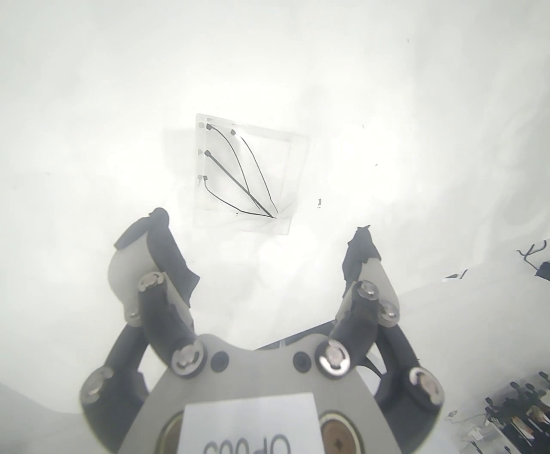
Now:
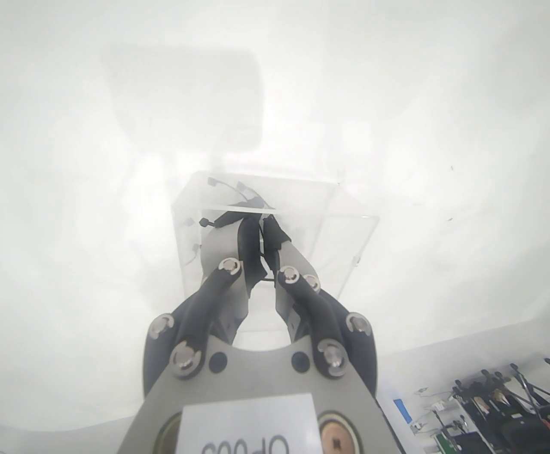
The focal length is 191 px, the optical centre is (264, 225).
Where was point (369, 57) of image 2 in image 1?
[291, 62]
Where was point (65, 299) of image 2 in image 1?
[107, 241]
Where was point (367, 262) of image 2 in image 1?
[324, 203]
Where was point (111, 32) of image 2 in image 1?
[155, 58]
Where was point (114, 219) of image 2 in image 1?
[147, 170]
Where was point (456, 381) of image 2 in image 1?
[487, 400]
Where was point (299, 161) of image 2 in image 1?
[262, 124]
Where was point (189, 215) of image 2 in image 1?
[196, 165]
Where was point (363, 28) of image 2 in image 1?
[285, 48]
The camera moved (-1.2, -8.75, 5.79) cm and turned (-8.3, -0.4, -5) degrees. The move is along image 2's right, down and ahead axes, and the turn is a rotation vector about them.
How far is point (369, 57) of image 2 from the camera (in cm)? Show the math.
Match in image 1: (291, 62)
Lens distortion: small
Corrected for the turn = (291, 62) rotated by (8.3, 0.4, 5) degrees = (314, 10)
Shift in x = 314 - 369 = -55 px
Pixels from centre = 314 - 264 = 50 px
Depth = (focal length * move right - pixels from centre * move ahead) / shift = (191 * (-1.2) - 50 * 5.79) / (-55) = (-229.2 - 289.5) / (-55) = -518.7 / (-55) = 9.4 cm
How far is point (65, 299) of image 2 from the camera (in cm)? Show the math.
Match in image 1: (107, 241)
Lens distortion: small
Corrected for the turn = (107, 241) rotated by (8.3, 0.4, 5) degrees = (109, 200)
Shift in y = 200 - 299 = -99 px
Pixels from centre = 200 - 225 = -25 px
Depth = (focal length * move down - pixels from centre * move ahead) / shift = (191 * (-8.75) - (-25) * 5.79) / (-99) = (-1671.25 - (-144.75)) / (-99) = -1526.5 / (-99) = 15.4 cm
